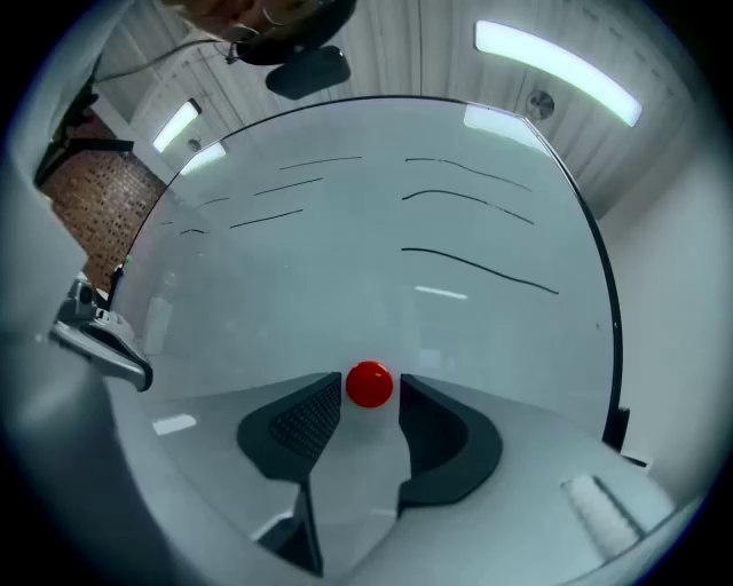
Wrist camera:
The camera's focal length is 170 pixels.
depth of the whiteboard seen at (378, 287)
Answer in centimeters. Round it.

16 cm

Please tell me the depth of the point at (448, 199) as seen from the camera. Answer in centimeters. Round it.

18 cm

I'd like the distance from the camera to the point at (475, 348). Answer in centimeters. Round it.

14 cm

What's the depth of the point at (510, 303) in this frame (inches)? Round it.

6 in

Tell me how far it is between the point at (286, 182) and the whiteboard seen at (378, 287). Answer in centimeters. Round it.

20 cm

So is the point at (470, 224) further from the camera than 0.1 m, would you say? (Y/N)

Y

